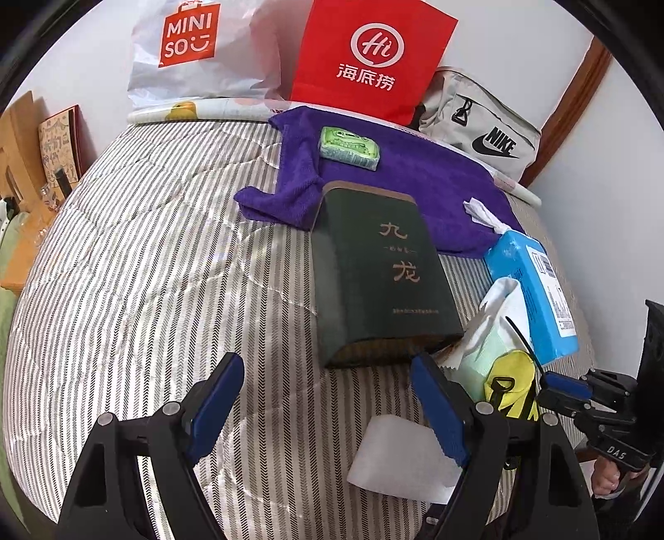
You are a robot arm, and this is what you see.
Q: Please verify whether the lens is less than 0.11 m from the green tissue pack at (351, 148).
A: No
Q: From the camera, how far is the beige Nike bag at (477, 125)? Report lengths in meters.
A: About 0.357 m
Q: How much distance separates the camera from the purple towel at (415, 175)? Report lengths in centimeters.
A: About 32.9 cm
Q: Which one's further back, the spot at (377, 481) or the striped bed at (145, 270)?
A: The striped bed at (145, 270)
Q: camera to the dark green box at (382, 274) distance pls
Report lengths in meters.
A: About 0.139 m
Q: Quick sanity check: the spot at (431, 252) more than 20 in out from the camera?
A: No
